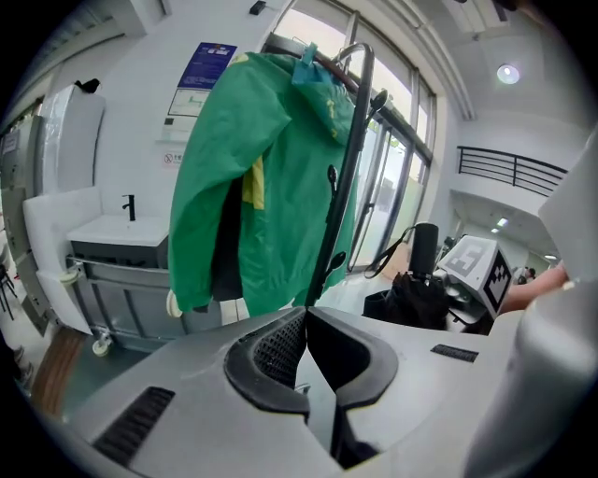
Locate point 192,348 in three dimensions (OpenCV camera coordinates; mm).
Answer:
(-52, 52, 46)

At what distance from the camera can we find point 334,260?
0.237 m

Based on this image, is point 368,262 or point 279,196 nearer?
point 279,196

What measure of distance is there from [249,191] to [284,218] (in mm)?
104

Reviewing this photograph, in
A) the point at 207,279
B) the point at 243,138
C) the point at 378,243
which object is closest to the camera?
the point at 243,138

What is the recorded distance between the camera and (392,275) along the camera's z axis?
7.341 feet

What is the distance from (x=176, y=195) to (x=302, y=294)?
1.509 feet

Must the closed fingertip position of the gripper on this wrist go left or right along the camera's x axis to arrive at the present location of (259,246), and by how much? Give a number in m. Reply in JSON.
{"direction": "left", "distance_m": 0.091}

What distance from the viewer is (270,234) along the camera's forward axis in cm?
28.7

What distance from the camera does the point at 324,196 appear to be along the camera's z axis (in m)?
0.365

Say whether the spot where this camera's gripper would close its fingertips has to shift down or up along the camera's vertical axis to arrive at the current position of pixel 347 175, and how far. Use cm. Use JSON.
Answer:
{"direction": "up", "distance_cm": 16.1}

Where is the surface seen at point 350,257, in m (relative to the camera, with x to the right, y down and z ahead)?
(0.782, 0.291, 2.171)

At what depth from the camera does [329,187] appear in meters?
0.365

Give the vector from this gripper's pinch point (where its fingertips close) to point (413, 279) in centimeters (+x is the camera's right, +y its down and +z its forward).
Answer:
(12.7, -0.4, 3.2)

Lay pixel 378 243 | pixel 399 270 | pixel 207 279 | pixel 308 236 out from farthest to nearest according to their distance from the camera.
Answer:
pixel 378 243
pixel 399 270
pixel 308 236
pixel 207 279

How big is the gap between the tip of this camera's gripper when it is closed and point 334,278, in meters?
0.399

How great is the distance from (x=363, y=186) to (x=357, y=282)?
1.476 metres

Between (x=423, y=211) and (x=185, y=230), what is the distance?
375.2cm

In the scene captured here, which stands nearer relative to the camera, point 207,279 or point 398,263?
point 207,279

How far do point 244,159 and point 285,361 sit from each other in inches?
9.60

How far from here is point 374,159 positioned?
5.501ft

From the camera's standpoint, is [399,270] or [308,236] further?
[399,270]

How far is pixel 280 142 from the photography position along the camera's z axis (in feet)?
0.835

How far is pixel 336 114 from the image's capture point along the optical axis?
0.834ft

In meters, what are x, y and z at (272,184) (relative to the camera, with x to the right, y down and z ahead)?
(-0.061, -0.114, 0.280)

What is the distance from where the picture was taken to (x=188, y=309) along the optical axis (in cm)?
28.0

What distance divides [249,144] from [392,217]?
269.3cm
